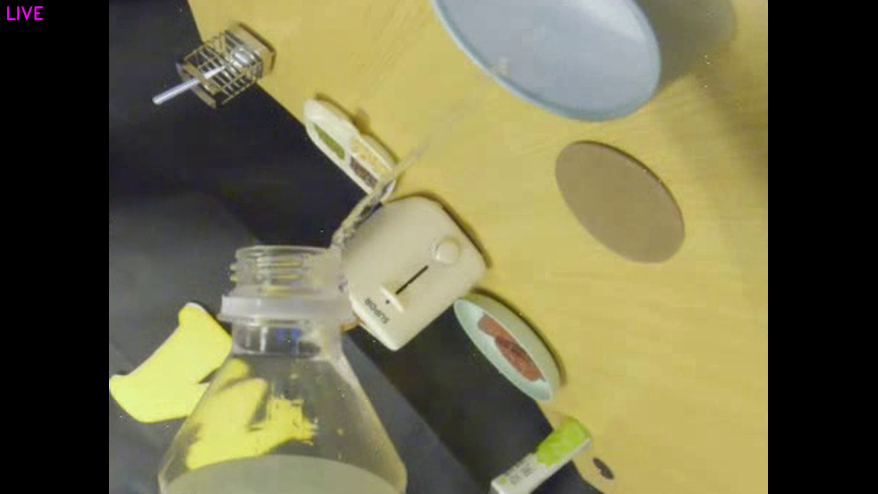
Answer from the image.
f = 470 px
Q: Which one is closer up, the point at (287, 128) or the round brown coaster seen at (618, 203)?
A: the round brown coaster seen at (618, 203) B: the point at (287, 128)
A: A
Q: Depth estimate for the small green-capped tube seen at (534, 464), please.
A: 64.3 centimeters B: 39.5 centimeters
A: A
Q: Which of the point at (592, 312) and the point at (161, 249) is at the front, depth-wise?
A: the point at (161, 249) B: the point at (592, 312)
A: B
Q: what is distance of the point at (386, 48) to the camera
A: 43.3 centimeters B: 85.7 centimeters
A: A
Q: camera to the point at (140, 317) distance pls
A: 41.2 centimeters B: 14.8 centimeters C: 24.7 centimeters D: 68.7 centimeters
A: D
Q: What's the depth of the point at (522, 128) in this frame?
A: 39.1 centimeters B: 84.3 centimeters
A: A
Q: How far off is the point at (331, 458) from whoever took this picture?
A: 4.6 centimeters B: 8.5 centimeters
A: B
